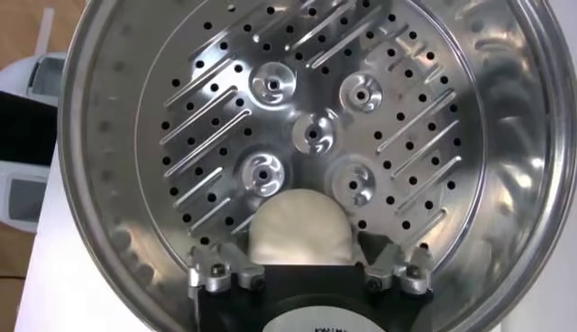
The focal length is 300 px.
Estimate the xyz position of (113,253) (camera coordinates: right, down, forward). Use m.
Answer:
(-0.098, 0.047, 0.160)

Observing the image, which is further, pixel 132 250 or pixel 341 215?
pixel 341 215

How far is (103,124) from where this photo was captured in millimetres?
191

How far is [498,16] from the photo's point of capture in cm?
19.6

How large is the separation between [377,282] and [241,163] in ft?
0.451

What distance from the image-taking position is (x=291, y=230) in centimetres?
22.1

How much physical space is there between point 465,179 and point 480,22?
4.61 inches

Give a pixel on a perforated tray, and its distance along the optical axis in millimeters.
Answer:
(225, 117), 242 millimeters

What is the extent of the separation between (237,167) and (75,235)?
0.926 feet

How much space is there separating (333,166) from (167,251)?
143 mm

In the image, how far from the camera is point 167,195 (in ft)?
0.761

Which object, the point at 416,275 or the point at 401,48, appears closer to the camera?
the point at 416,275

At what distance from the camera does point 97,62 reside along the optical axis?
0.584 feet

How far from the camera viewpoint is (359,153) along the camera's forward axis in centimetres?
23.8

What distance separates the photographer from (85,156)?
0.553ft

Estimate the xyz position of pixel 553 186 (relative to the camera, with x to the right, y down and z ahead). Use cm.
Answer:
(15.0, 1.1, 16.8)

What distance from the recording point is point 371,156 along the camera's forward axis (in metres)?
0.238

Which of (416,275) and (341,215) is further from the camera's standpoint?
(341,215)
